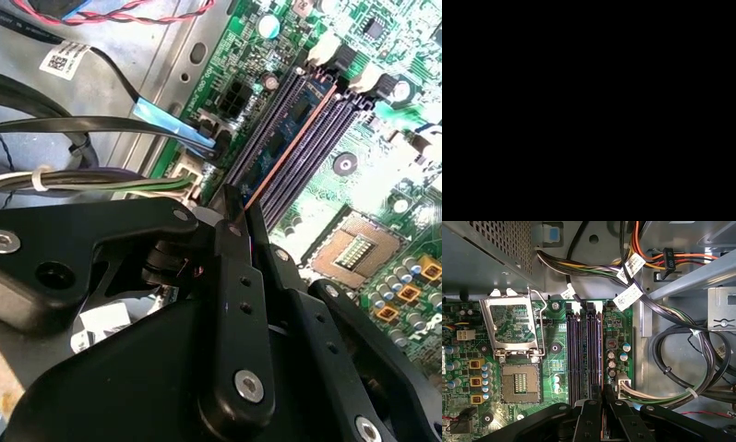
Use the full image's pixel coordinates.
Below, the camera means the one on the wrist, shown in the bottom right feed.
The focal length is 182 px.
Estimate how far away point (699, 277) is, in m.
0.096
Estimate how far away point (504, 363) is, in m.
0.188
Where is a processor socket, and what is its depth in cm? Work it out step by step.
Position in the image: (517, 382)
Edge pixels: (520, 365), (520, 403)
Size in the image = 403 − 365 = 38 px
Physical size ≈ 4.0 cm
Depth = focal length × physical size ÷ size in the image = 182 × 4.0 ÷ 38 = 19.2 cm
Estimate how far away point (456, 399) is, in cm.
19.2
